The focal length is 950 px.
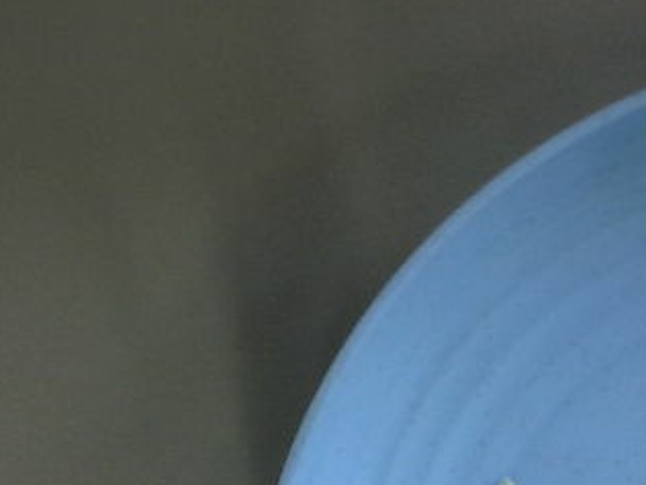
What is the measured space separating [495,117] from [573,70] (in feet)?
0.062

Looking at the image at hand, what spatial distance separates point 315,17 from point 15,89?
64 mm

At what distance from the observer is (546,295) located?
0.193m

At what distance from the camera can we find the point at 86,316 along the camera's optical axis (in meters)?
0.198

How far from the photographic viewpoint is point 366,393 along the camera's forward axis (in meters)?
0.179

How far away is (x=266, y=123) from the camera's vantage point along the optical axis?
200 mm

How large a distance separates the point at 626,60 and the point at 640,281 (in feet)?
0.151

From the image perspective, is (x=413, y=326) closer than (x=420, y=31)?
Yes

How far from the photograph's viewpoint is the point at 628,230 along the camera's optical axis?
0.194m

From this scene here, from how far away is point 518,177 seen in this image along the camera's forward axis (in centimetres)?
17.0

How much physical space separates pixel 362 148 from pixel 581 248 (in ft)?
0.160

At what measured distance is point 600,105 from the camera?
202 millimetres

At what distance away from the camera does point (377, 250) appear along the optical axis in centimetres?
19.9

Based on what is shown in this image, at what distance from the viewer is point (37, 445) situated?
196 mm

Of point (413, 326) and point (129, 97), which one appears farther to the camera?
point (129, 97)

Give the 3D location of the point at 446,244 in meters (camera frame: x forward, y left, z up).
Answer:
(0.170, -0.022, 0.000)

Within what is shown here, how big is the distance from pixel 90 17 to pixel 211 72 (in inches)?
1.09

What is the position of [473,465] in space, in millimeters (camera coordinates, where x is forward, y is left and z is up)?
(193, -31, -46)

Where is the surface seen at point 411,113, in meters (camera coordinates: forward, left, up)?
(0.200, -0.018, 0.027)

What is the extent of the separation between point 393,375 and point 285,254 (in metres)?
0.035
